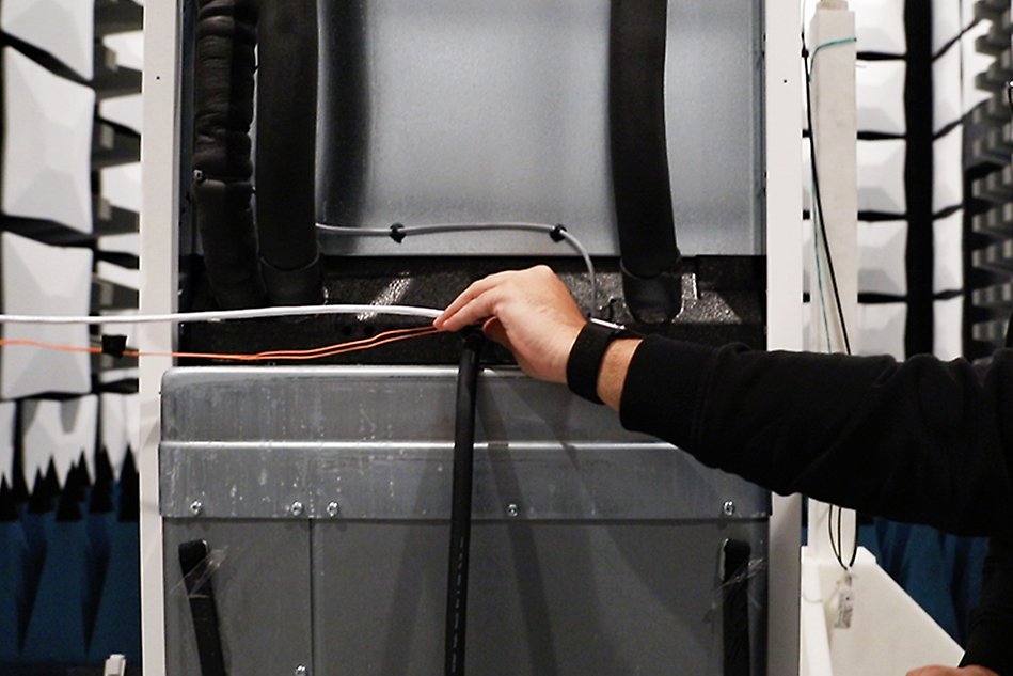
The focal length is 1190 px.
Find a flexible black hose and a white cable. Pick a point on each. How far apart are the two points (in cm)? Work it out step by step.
Flexible black hose: pixel (460, 507), depth ≈ 96.8 cm
White cable: pixel (473, 228), depth ≈ 114.2 cm
Gap in the image plane ≈ 24.3 cm
Depth gap = 114.2 - 96.8 = 17.4 cm
Total distance = √(gap in the image plane² + depth gap²) = √(24.3² + 17.4²) = 29.9 cm
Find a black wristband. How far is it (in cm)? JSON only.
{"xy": [589, 358], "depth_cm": 96.8}
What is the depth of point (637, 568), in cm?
102.8
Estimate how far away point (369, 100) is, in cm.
115.1
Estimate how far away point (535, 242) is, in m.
1.141
